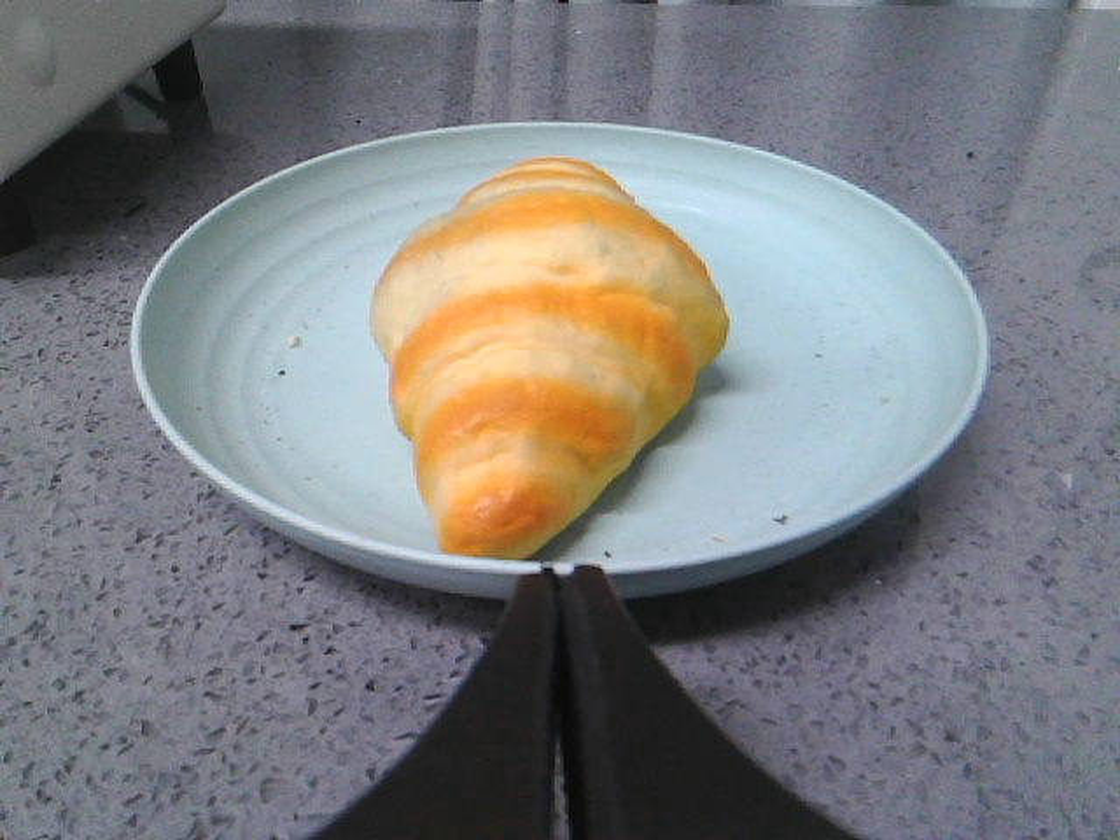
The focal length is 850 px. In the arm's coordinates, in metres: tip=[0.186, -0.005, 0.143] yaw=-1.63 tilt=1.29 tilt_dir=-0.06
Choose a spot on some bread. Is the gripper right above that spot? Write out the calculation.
Bread: at (545, 342)
Going straight down, the gripper lands at: (575, 785)
Error right in the image ≈ -0.004 m
Error up in the image ≈ 0.073 m
Image right, in the arm's axes = (cos(yaw), sin(yaw)) = (cos(-1.63), sin(-1.63)) = (-0.059, -0.998)
Image up, in the arm's axes = (-sin(yaw), cos(yaw)) = (0.998, -0.059)
Move = error right * image right + error up * image up = -0.004 * (-0.059, -0.998) + 0.073 * (0.998, -0.059) = (0.073, 0.000) m
New position = tip + move = (0.186, -0.005) + (0.073, 0.000) = (0.259, -0.005) m
Length of the move = sqrt(0.073^2 + 0.000^2) = 0.073 m
Lined up (within 0.02 m)? 0.073 >= 0.02, so no
